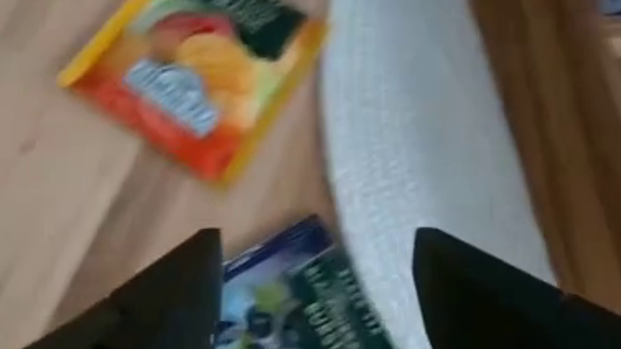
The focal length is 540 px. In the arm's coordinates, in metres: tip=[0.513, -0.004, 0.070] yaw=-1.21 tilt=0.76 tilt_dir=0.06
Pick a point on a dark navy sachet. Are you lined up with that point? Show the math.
Dark navy sachet: pixel (292, 344)
Where the gripper would land if it went straight down: (247, 289)
Gap right in the picture ≈ 0.015 m
Gap up in the picture ≈ -0.016 m
Picture right, in the arm's axes = (cos(yaw), sin(yaw)) = (cos(-1.21), sin(-1.21)) = (0.353, -0.936)
Picture up, in the arm's axes = (-sin(yaw), cos(yaw)) = (0.936, 0.353)
Move = gap right × picture right + gap up × picture up = 0.015 × (0.353, -0.936) + (-0.016) × (0.936, 0.353) = (-0.010, -0.020) m
New position = tip + move = (0.513, -0.004) + (-0.010, -0.020) = (0.503, -0.024) m
Length of the move = √((-0.010)² + (-0.020)²) = 0.022 m
Lined up (within 0.02 m)? 0.022 ≥ 0.02, so no
